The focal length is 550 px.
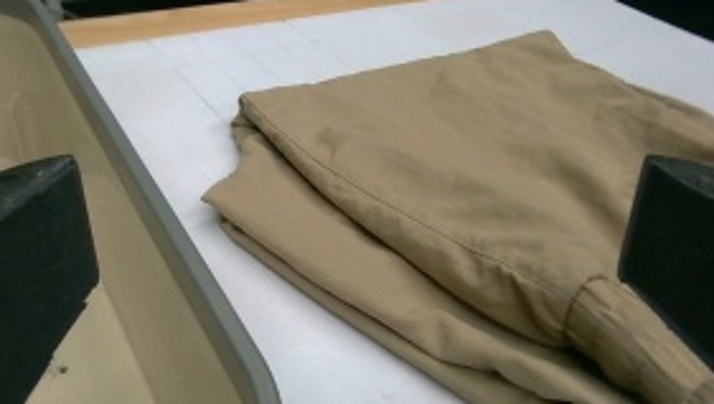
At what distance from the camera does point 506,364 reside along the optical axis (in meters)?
0.209

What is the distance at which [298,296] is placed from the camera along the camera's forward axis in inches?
9.53

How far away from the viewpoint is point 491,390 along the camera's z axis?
0.215 m

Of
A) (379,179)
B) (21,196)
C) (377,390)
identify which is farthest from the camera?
(379,179)

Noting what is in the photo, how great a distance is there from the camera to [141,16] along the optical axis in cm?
48.5

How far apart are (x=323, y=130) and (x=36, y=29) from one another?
150 mm

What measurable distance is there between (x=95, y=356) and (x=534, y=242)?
18.8 cm

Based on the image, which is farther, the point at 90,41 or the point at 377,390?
the point at 90,41

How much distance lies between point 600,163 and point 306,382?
215 mm

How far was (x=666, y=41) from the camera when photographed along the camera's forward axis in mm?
578

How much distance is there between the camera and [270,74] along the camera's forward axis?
1.304 ft

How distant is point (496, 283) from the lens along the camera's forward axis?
0.759ft

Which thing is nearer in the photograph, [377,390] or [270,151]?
[377,390]

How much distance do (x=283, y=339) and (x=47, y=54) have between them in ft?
0.501

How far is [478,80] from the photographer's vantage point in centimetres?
39.6

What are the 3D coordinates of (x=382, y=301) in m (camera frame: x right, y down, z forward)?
(0.010, 0.042, 0.236)

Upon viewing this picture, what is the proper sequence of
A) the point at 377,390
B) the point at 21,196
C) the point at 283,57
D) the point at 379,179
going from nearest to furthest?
the point at 21,196, the point at 377,390, the point at 379,179, the point at 283,57

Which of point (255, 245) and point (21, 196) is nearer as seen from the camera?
point (21, 196)

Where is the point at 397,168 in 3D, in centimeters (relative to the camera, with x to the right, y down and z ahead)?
(2.1, -1.8, 30.0)

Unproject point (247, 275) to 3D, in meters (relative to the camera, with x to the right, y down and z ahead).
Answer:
(-0.050, 0.033, 0.246)

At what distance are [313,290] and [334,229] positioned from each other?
0.119ft

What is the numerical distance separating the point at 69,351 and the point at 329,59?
0.975ft

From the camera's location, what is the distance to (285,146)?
300mm
